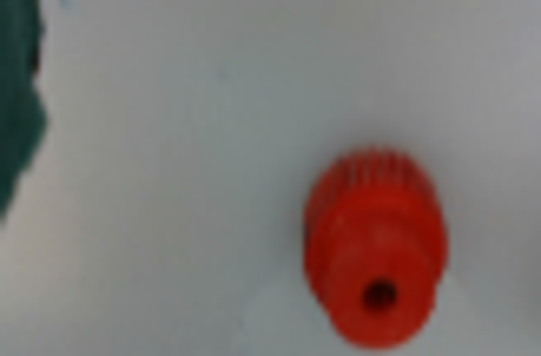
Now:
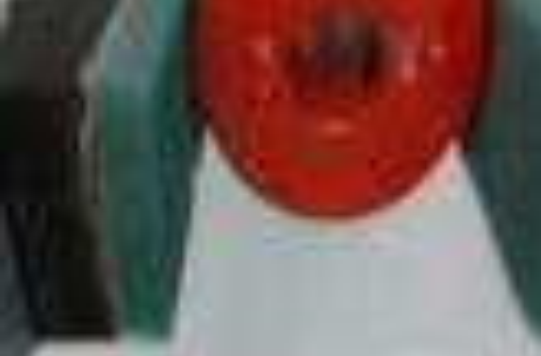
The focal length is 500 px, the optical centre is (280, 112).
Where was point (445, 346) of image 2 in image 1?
out of view
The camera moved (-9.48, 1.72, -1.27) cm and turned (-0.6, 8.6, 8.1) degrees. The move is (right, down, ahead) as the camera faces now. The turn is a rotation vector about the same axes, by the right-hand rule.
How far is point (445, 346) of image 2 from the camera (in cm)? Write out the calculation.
Match in image 1: out of view, so can't triangulate
Estimated depth ≈ 35.2 cm
